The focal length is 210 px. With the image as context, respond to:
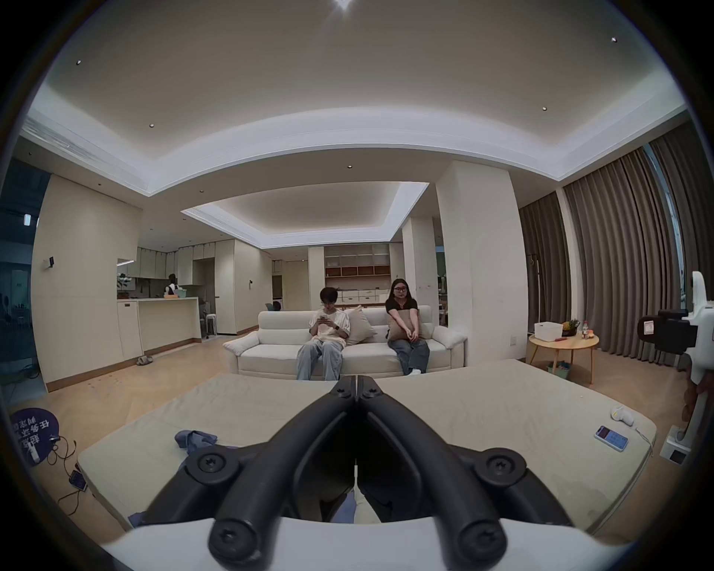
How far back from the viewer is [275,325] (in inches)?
104.13

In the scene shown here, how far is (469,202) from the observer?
189.5 cm

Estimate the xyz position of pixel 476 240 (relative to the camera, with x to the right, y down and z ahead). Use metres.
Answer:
(1.206, -0.468, 1.889)

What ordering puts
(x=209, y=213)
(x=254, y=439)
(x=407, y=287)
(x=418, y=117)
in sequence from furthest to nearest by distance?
1. (x=209, y=213)
2. (x=407, y=287)
3. (x=418, y=117)
4. (x=254, y=439)

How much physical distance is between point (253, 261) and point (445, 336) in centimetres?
542.1

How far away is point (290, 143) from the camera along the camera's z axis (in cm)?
176.2

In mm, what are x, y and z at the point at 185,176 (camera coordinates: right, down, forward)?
(-2088, -1336, 1758)

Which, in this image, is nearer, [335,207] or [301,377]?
[301,377]

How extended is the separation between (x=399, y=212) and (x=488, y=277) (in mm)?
2642

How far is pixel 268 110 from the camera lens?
1.42 meters

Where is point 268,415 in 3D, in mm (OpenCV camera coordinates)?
(-374, 543, 728)

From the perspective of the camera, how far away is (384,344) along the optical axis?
232.3cm

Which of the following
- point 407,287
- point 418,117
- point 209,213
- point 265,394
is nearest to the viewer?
point 265,394

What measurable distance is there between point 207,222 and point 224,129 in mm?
2296

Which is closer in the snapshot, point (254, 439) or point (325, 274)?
point (254, 439)

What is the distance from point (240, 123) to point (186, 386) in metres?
2.85

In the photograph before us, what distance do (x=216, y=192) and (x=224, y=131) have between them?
3.114ft

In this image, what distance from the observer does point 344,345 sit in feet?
7.46

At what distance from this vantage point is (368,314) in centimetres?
260.3

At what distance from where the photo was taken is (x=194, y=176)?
1.75 m

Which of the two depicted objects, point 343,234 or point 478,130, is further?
point 343,234

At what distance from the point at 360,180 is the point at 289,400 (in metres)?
2.48

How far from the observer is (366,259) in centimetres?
560.4
